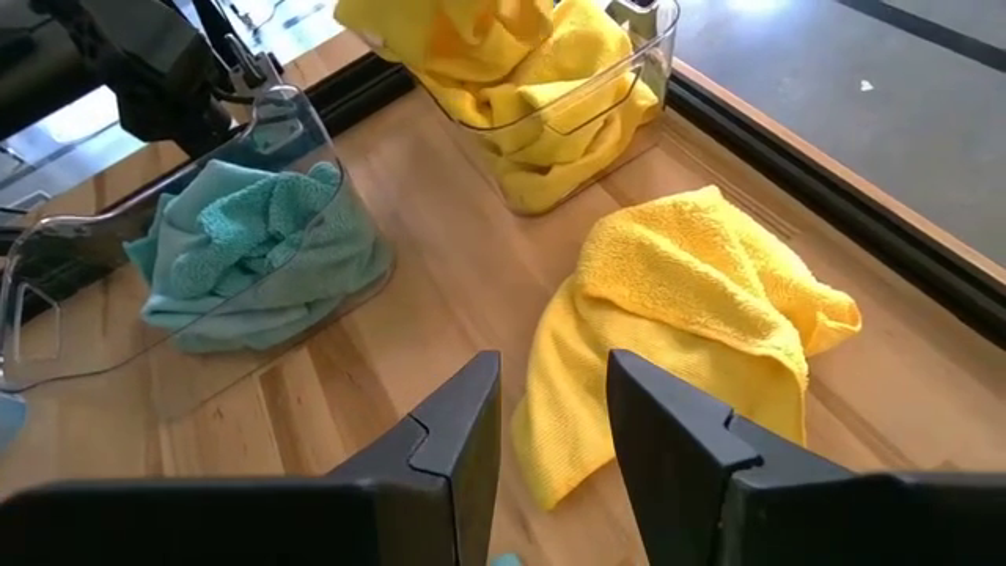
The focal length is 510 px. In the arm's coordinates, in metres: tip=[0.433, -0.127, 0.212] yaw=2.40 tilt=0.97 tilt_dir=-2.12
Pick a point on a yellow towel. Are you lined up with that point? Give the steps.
Yellow towel: at (689, 291)
Where the gripper would land if it went straight down: (632, 525)
Gap right in the picture ~ 0.052 m
Gap up in the picture ~ 0.127 m
Picture right, in the arm's axes = (cos(yaw), sin(yaw)) = (cos(2.40), sin(2.40)) = (-0.737, 0.675)
Picture up, in the arm's axes = (-sin(yaw), cos(yaw)) = (-0.675, -0.737)
Move = gap right * picture right + gap up * picture up = 0.052 * (-0.737, 0.675) + 0.127 * (-0.675, -0.737) = (-0.124, -0.058) m
Target = tip + move = (0.433, -0.127) + (-0.124, -0.058) = (0.309, -0.185) m
Length of the move = sqrt((-0.124)**2 + (-0.058)**2) = 0.137 m
Lined up (within 0.02 m)? 0.137 >= 0.02, so no
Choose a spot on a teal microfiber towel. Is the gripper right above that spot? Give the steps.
Teal microfiber towel: at (263, 246)
Where the gripper would land if it went straight down: (632, 525)
Gap right in the picture ~ -0.232 m
Gap up in the picture ~ 0.177 m
Picture right, in the arm's axes = (cos(yaw), sin(yaw)) = (cos(2.40), sin(2.40)) = (-0.737, 0.675)
Picture up, in the arm's axes = (-sin(yaw), cos(yaw)) = (-0.675, -0.737)
Move = gap right * picture right + gap up * picture up = -0.232 * (-0.737, 0.675) + 0.177 * (-0.675, -0.737) = (0.052, -0.287) m
Target = tip + move = (0.433, -0.127) + (0.052, -0.287) = (0.485, -0.414) m
Length of the move = sqrt(0.052**2 + (-0.287)**2) = 0.292 m
Lined up (within 0.02 m)? 0.292 >= 0.02, so no
